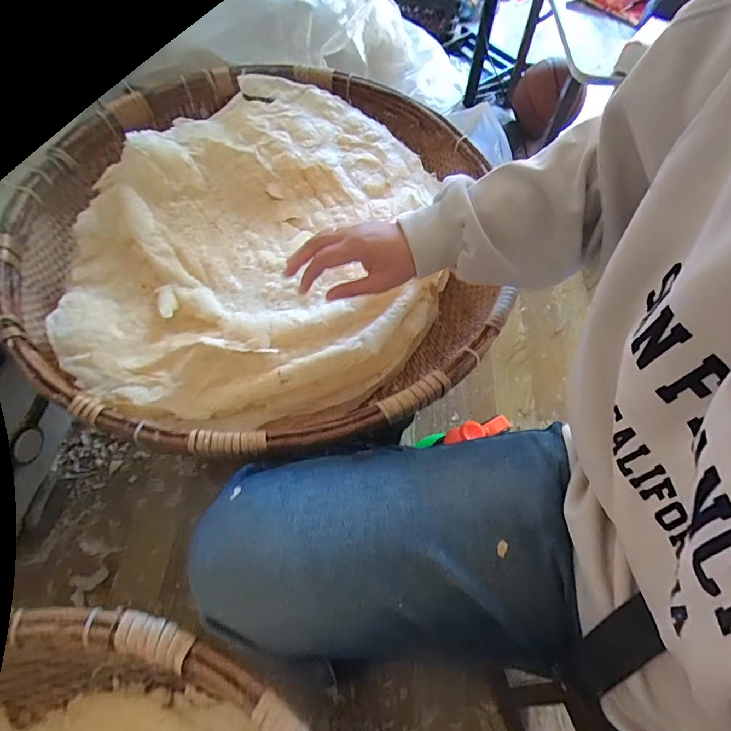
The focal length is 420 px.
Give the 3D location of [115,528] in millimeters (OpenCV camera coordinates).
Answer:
(-456, 298, 767)

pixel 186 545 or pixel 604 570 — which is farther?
pixel 186 545

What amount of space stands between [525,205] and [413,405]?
22.9 centimetres

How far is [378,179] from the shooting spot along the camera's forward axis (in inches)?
26.11

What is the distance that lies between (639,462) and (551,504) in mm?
138

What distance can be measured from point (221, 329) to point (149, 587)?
51.4cm

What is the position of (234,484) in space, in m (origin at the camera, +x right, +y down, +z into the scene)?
(-0.116, 0.106, 0.374)

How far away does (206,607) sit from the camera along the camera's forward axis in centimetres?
32.7

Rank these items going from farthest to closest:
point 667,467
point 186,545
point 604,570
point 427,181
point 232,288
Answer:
point 186,545 > point 427,181 > point 232,288 > point 604,570 > point 667,467

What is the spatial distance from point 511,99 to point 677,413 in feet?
5.14

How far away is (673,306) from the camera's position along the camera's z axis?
22.7 cm

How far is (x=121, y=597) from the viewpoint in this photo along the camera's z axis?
71.9 cm

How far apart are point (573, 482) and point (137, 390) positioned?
1.563 ft

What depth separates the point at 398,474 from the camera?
376mm

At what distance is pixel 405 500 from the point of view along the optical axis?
35.7 cm

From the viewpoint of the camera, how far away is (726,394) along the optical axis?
0.18 meters

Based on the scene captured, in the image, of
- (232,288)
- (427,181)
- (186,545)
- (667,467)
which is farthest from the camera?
(186,545)

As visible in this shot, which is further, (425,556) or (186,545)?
(186,545)

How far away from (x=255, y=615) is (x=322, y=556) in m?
0.07

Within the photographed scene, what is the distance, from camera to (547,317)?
3.359 ft

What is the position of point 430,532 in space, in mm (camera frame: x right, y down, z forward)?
(54, 138, 348)

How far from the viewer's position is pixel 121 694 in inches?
15.72

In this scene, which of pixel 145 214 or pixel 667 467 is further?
pixel 145 214
